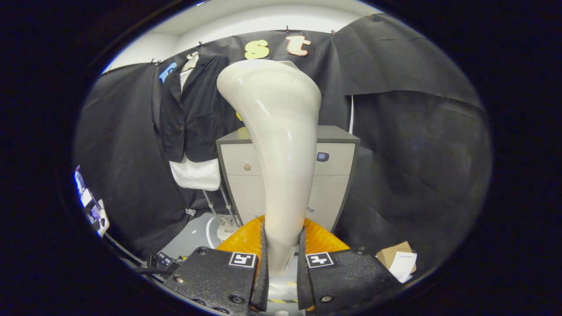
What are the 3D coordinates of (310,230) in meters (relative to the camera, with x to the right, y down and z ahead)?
(0.022, 0.064, 0.108)

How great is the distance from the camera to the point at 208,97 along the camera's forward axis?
50.6 cm

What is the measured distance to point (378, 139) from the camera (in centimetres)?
77.2

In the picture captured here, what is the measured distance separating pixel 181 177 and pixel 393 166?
1199mm

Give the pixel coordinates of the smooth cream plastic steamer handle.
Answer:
[281, 145]

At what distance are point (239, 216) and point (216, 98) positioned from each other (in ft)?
2.146

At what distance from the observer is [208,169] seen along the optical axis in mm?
611

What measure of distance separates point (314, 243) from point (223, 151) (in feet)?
1.676

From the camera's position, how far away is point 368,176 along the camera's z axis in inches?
36.45

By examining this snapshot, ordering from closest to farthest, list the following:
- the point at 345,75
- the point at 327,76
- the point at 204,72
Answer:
the point at 204,72, the point at 345,75, the point at 327,76

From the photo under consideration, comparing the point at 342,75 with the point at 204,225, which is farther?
the point at 204,225

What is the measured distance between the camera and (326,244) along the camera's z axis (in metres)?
0.085

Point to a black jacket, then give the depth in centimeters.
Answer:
(193, 114), 52.4 centimeters

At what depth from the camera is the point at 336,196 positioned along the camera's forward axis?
603mm

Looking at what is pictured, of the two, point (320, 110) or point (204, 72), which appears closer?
point (204, 72)

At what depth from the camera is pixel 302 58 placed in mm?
794

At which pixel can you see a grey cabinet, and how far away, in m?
[336,175], 0.549 m

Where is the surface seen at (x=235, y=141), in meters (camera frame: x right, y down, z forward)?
(-0.179, -0.096, 0.501)

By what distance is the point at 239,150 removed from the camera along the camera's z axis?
0.514 metres

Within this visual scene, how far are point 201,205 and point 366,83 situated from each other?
6.845 ft
